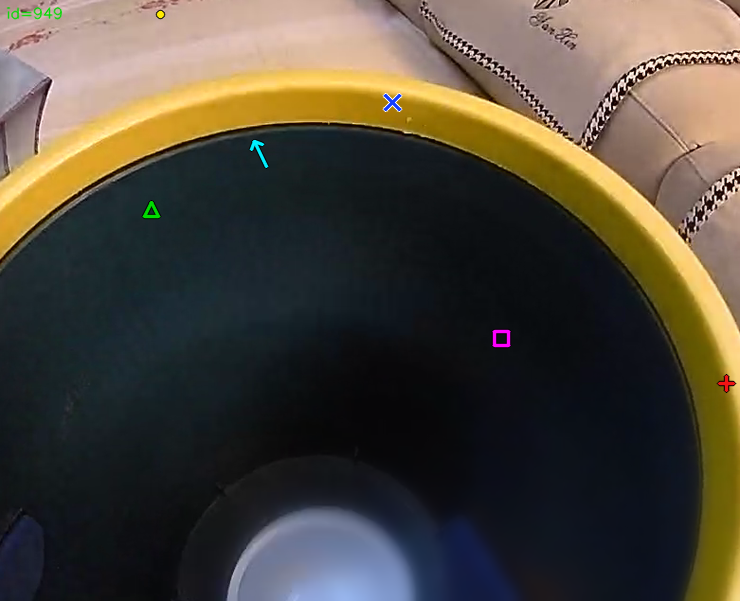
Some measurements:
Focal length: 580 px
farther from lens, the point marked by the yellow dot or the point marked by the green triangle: The point marked by the yellow dot
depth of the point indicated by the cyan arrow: 7.5in
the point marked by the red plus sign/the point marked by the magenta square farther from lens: The point marked by the magenta square
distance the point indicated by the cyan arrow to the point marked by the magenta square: 4.3in
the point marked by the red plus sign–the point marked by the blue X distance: 5.2in
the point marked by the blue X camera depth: 7.4in
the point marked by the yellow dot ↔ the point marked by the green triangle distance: 56.6in
